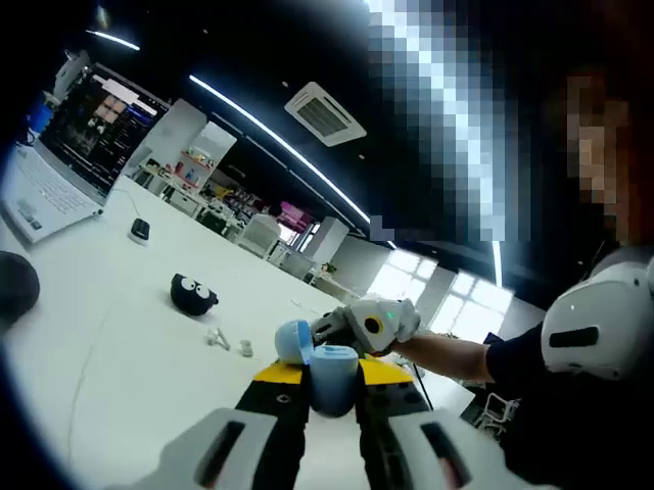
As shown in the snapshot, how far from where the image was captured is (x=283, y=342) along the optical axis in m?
0.09

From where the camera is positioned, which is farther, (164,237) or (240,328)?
(164,237)

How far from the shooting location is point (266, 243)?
2.73 meters

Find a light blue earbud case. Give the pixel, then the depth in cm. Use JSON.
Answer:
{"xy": [333, 386], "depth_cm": 8.3}

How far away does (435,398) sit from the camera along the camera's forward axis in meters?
0.45

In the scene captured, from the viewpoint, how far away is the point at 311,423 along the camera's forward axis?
18.5 centimetres

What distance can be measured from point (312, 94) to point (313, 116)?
42.7cm

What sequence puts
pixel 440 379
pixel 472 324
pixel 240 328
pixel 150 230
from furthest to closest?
pixel 472 324 > pixel 440 379 > pixel 150 230 > pixel 240 328

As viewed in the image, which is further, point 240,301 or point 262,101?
point 262,101

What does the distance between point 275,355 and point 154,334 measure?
0.602 feet

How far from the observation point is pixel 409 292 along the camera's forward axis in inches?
204.03

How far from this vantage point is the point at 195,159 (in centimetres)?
293.3

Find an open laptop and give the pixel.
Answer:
(51, 174)

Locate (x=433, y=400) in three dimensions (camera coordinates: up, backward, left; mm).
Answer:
(-376, -432, -273)

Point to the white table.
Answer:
(123,357)

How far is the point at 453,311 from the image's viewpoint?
431.7 centimetres

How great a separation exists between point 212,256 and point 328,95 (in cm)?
216.0

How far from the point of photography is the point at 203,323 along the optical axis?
0.25 metres

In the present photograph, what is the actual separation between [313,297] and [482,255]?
408.2cm

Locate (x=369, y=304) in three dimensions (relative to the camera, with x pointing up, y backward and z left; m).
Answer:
(-0.058, -0.265, -0.048)
